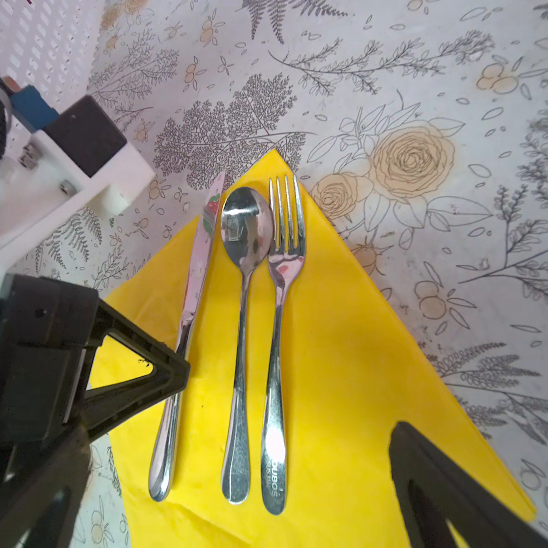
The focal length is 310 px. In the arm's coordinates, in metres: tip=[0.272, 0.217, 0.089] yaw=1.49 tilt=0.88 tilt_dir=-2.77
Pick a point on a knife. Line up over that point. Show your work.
Knife: pixel (167, 436)
Spot straight below the gripper: (305, 412)
Error right in the picture: about -0.085 m
Error up in the picture: about -0.016 m
Picture right, in the arm's axes = (cos(yaw), sin(yaw)) = (cos(1.49), sin(1.49)) = (0.081, 0.997)
Picture up, in the arm's axes = (-sin(yaw), cos(yaw)) = (-0.997, 0.081)
Move = error right * picture right + error up * picture up = -0.085 * (0.081, 0.997) + (-0.016) * (-0.997, 0.081) = (0.009, -0.086) m
New position = tip + move = (0.272, 0.217) + (0.009, -0.086) = (0.281, 0.131) m
Length of the move = sqrt(0.009^2 + (-0.086)^2) = 0.086 m
Already lined up (within 0.02 m)? 0.086 >= 0.02, so no
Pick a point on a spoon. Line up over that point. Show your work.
Spoon: pixel (246, 218)
Spot straight below the gripper: (305, 412)
Error right in the picture: about -0.022 m
Error up in the picture: about 0.100 m
Picture right, in the arm's axes = (cos(yaw), sin(yaw)) = (cos(1.49), sin(1.49)) = (0.081, 0.997)
Picture up, in the arm's axes = (-sin(yaw), cos(yaw)) = (-0.997, 0.081)
Move = error right * picture right + error up * picture up = -0.022 * (0.081, 0.997) + 0.100 * (-0.997, 0.081) = (-0.101, -0.014) m
New position = tip + move = (0.272, 0.217) + (-0.101, -0.014) = (0.171, 0.203) m
Length of the move = sqrt((-0.101)^2 + (-0.014)^2) = 0.102 m
Already lined up (within 0.02 m)? 0.102 >= 0.02, so no
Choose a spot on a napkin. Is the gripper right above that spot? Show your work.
Napkin: pixel (361, 381)
Spot straight below the gripper: (305, 412)
Error right in the picture: about 0.030 m
Error up in the picture: about 0.014 m
Picture right, in the arm's axes = (cos(yaw), sin(yaw)) = (cos(1.49), sin(1.49)) = (0.081, 0.997)
Picture up, in the arm's axes = (-sin(yaw), cos(yaw)) = (-0.997, 0.081)
Move = error right * picture right + error up * picture up = 0.030 * (0.081, 0.997) + 0.014 * (-0.997, 0.081) = (-0.012, 0.031) m
New position = tip + move = (0.272, 0.217) + (-0.012, 0.031) = (0.260, 0.248) m
Length of the move = sqrt((-0.012)^2 + 0.031^2) = 0.033 m
Lined up (within 0.02 m)? 0.033 >= 0.02, so no
